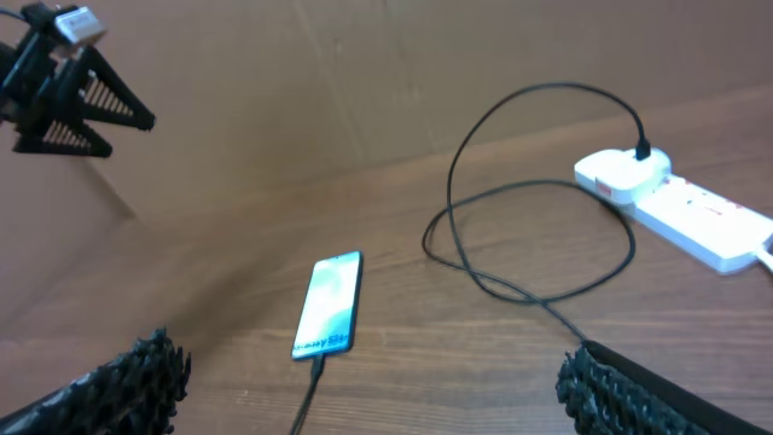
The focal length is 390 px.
- What forward distance along the approach axis separates the fingertips from the phone (centimeters)?
- 31.2 centimetres
- Compared with the jaws, is the phone on the left or the right?
- Left
